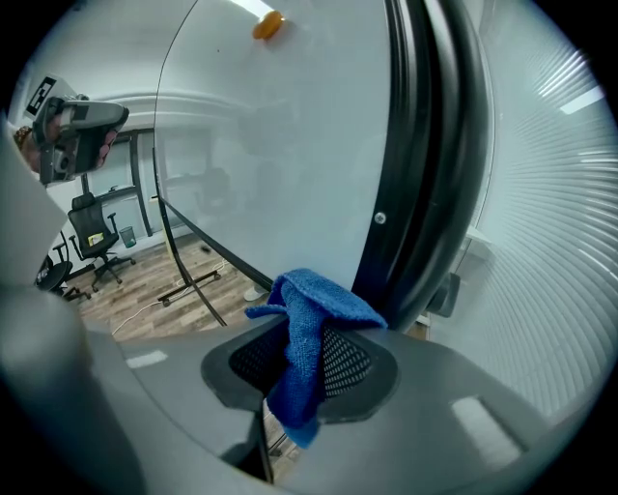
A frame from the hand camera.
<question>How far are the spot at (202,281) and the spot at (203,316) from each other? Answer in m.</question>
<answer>0.406</answer>
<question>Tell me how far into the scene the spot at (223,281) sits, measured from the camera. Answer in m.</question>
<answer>1.190</answer>
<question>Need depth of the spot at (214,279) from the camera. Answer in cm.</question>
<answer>119.1</answer>
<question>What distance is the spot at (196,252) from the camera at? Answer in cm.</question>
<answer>153.5</answer>
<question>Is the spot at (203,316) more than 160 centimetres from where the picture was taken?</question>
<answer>no</answer>
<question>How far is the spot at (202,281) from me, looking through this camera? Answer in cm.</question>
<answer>113.9</answer>
